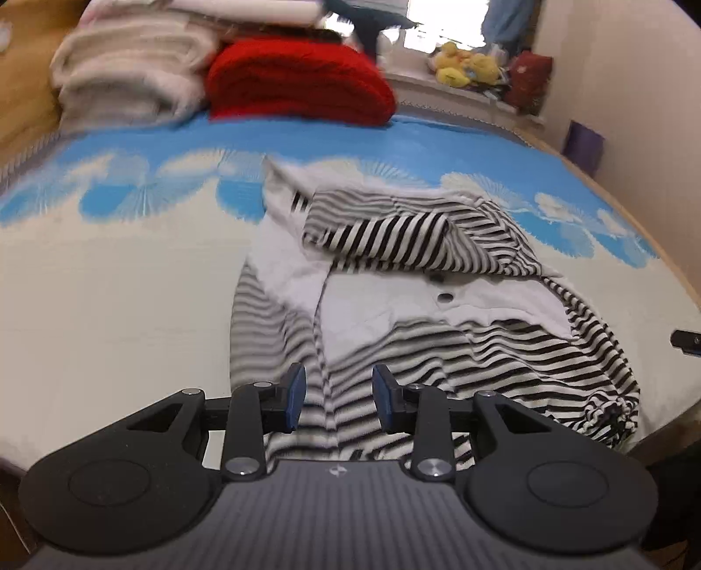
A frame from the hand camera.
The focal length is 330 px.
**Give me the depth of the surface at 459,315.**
roughly 373 millimetres

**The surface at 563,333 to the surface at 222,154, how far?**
roughly 732 millimetres

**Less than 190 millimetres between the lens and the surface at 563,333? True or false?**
false

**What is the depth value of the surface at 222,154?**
roughly 650 millimetres

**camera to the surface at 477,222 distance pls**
roughly 484 millimetres

